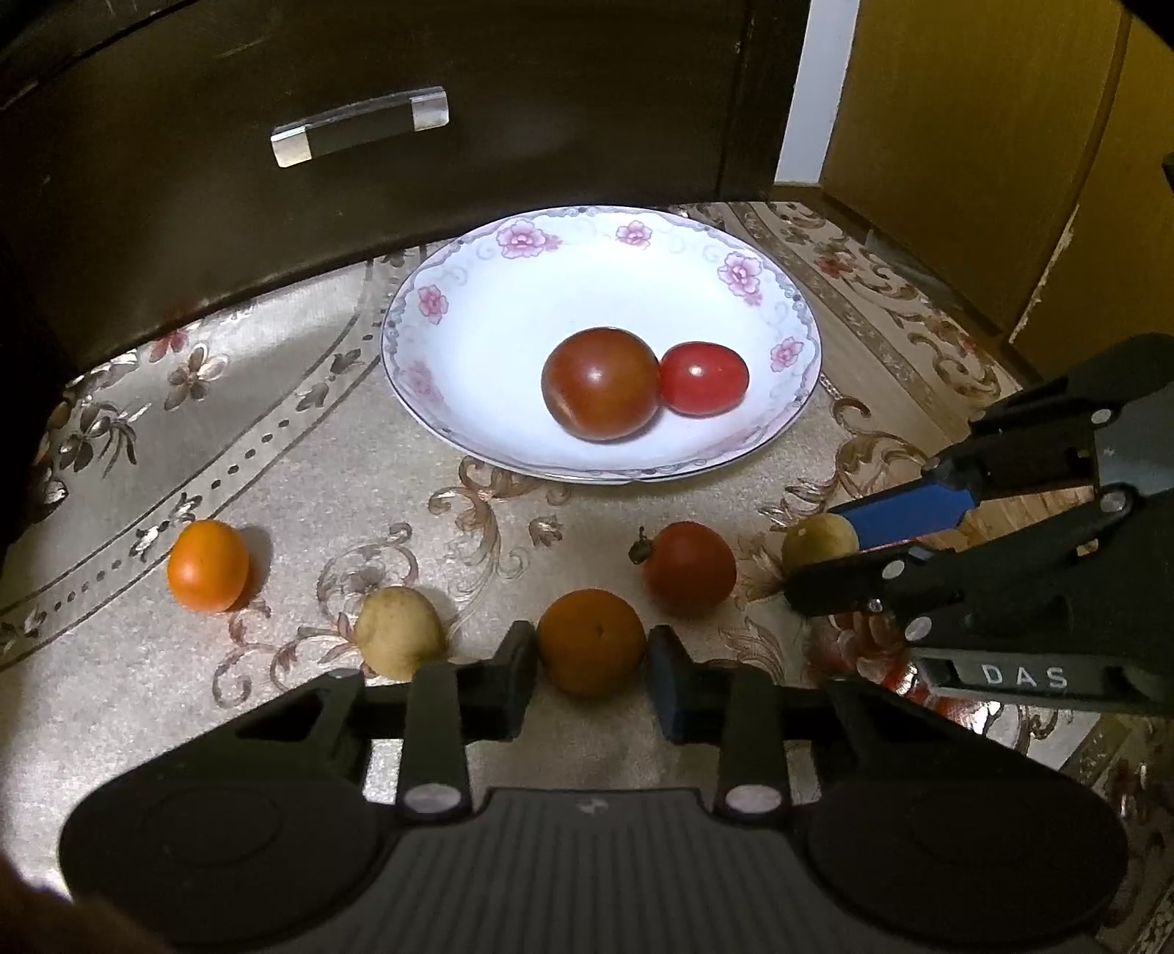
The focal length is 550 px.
> What's the distance between the white flowered plate near (x=475, y=323) and the dark tomato near (x=601, y=379) in cm?
About 9.3 centimetres, straight-line.
> From this vantage point, how far off is the white flowered plate near (x=475, y=323) in cm?
Close to 23.8 centimetres.
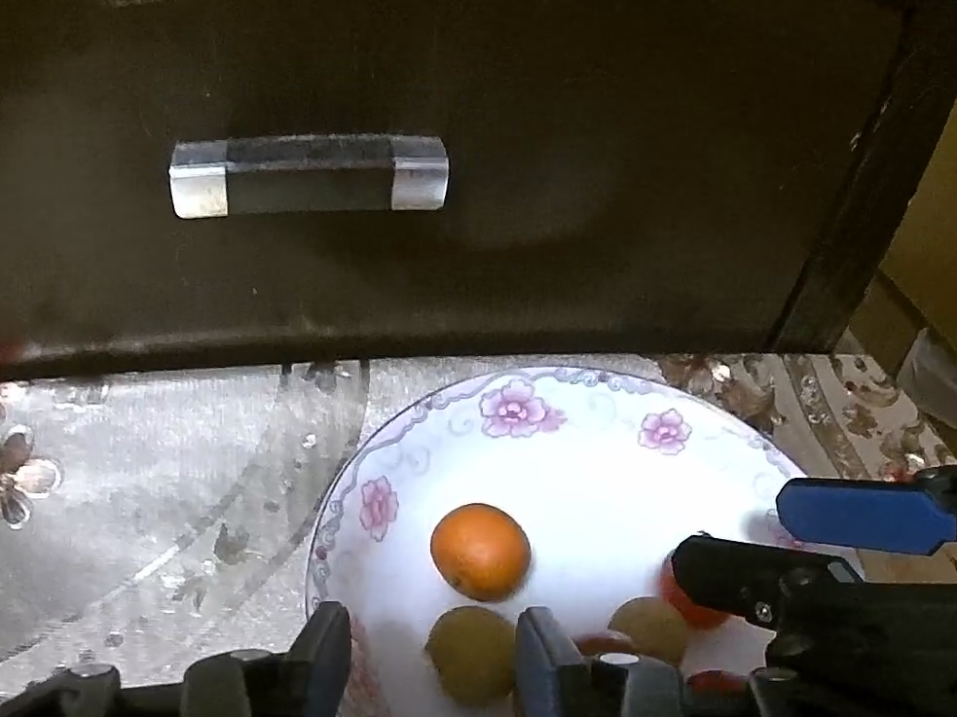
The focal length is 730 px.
> What's the distance between the small olive-brown round fruit near (x=468, y=645) and the orange near (x=479, y=549) in cm?
About 3.0 centimetres, straight-line.
> From this vantage point, how far off is the orange near (x=479, y=549) in cm?
Close to 21.0 centimetres.
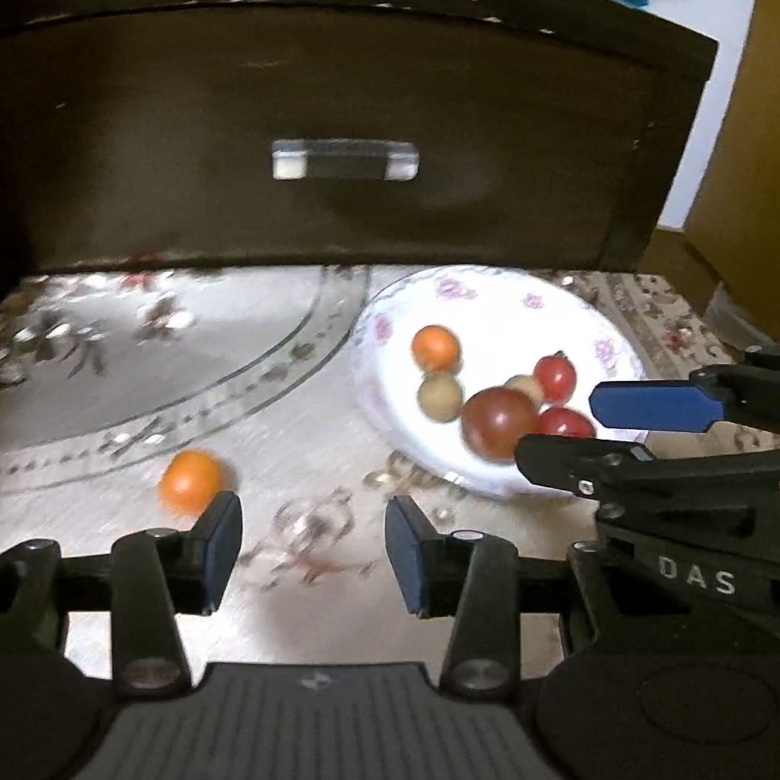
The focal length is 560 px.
> What's the distance between the small olive-brown round fruit near (x=441, y=395) and the small dark red tomato near (x=554, y=372) in cm?
About 7.4 centimetres, straight-line.
> From this vantage point, how far off is the small dark red tomato near (x=554, y=372) in cm?
Close to 30.5 centimetres.
